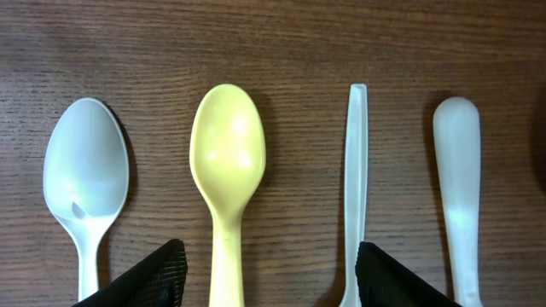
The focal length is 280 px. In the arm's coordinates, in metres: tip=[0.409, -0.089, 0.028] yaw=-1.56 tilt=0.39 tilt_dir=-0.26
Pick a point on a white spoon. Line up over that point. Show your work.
White spoon: pixel (86, 165)
Going straight down, the gripper lands at: (261, 220)
Offset right in the picture ~ -0.079 m
Offset up in the picture ~ 0.028 m
Picture right, in the arm's axes = (cos(yaw), sin(yaw)) = (cos(-1.56), sin(-1.56)) = (0.011, -1.000)
Picture up, in the arm's axes = (-sin(yaw), cos(yaw)) = (1.000, 0.011)
Move = offset right * picture right + offset up * picture up = -0.079 * (0.011, -1.000) + 0.028 * (1.000, 0.011) = (0.027, 0.079) m
Goal = tip + move = (0.409, -0.089) + (0.027, 0.079) = (0.436, -0.010) m
Length of the move = sqrt(0.027**2 + 0.079**2) = 0.083 m
Lined up already (within 0.02 m)? 0.083 >= 0.02, so no
